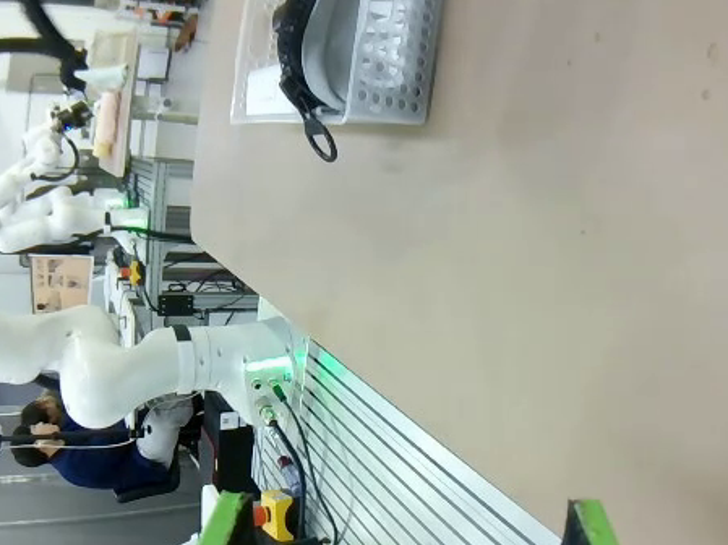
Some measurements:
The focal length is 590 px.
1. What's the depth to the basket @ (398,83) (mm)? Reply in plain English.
The range from the camera to the basket @ (398,83) is 403 mm.
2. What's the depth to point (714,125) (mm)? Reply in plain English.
The range from the camera to point (714,125) is 233 mm.
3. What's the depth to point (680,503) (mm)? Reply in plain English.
The range from the camera to point (680,503) is 251 mm.
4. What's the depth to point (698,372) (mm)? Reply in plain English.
The range from the camera to point (698,372) is 252 mm.
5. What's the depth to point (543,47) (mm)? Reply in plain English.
The range from the camera to point (543,47) is 329 mm.
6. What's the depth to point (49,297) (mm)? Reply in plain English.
The range from the camera to point (49,297) is 2018 mm.
